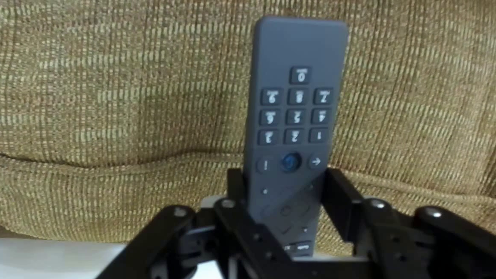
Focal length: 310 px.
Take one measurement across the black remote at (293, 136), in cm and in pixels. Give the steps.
Physical size ≈ 4.3 cm
Endpoints: (246, 132), (331, 140)
Apparent size = √((331 − 246)² + (140 − 132)²) = 85 px
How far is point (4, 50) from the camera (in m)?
0.192
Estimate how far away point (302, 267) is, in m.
0.091
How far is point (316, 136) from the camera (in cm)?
15.2
